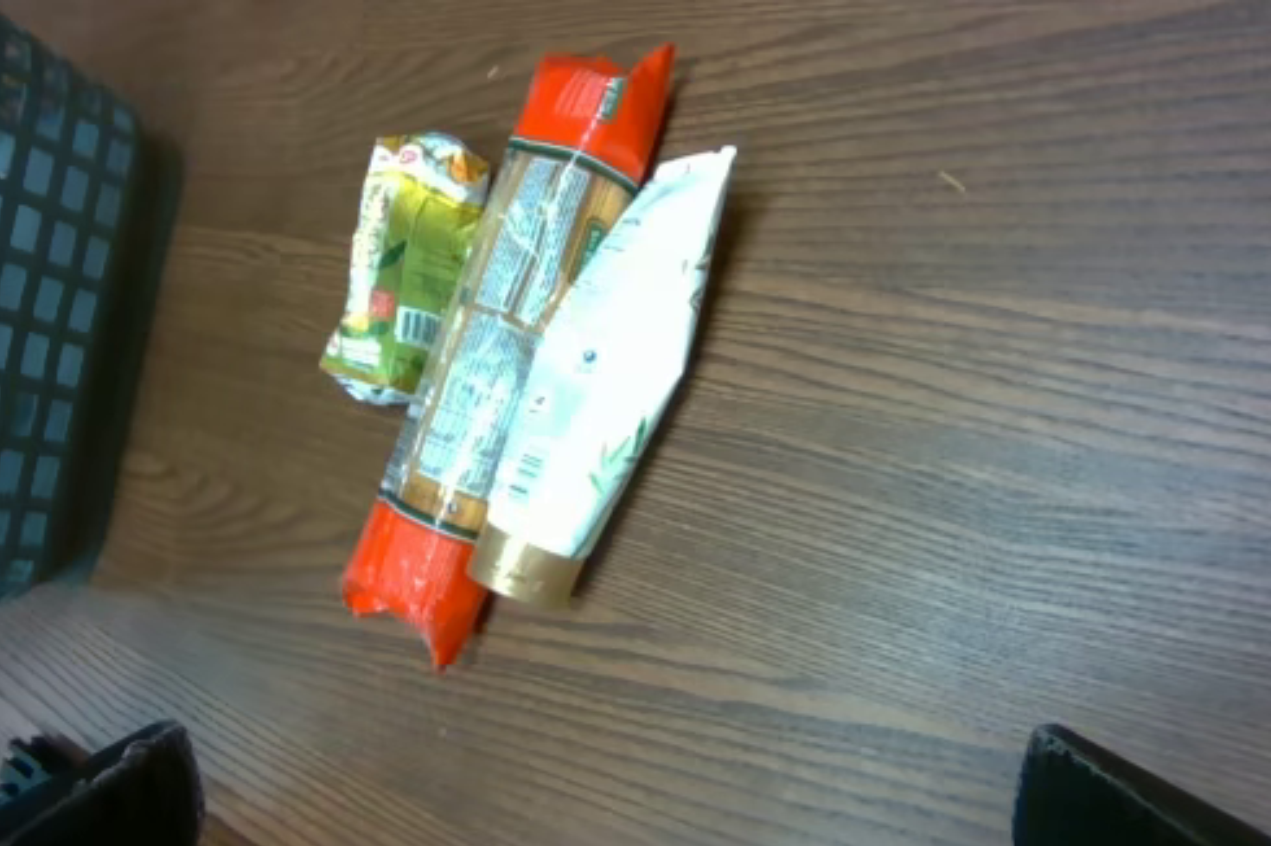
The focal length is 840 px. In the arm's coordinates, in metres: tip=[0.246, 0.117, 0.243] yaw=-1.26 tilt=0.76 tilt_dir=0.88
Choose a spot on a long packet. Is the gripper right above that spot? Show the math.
Long packet: at (587, 131)
Going straight down, the gripper lands at: (912, 668)
Gap right in the image ≈ -0.122 m
Gap up in the image ≈ 0.237 m
Image right, in the arm's axes = (cos(yaw), sin(yaw)) = (cos(-1.26), sin(-1.26)) = (0.306, -0.952)
Image up, in the arm's axes = (-sin(yaw), cos(yaw)) = (0.952, 0.306)
Move = gap right × image right + gap up × image up = -0.122 × (0.306, -0.952) + 0.237 × (0.952, 0.306) = (0.188, 0.189) m
New position = tip + move = (0.246, 0.117) + (0.188, 0.189) = (0.434, 0.306) m
Distance to move = √(0.188² + 0.189²) = 0.267 m
Lined up (within 0.02 m)? 0.267 ≥ 0.02, so no
